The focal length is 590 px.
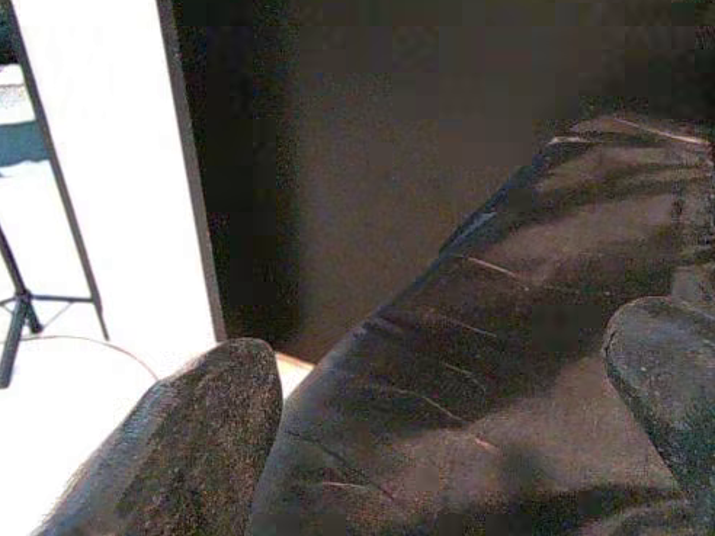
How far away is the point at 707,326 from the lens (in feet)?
0.264

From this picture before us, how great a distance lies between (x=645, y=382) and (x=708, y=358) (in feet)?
0.045

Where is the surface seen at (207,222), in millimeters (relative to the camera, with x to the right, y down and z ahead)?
(-230, -69, 936)

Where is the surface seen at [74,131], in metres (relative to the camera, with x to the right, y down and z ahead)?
(-0.448, -0.217, 0.977)

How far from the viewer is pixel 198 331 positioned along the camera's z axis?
1019mm

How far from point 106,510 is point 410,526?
111 millimetres

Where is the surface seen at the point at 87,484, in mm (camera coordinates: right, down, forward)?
(-29, 23, 65)

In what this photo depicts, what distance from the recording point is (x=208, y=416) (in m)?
0.078

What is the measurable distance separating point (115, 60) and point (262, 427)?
943mm

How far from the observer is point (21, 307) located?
130.2 cm

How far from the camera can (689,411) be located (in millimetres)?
75

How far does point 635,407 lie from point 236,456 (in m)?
0.062

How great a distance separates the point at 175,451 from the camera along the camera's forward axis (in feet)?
0.228

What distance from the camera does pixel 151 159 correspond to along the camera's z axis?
923mm

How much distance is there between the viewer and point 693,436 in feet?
0.245

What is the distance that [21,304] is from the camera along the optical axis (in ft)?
4.255

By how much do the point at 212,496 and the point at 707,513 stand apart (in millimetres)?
63
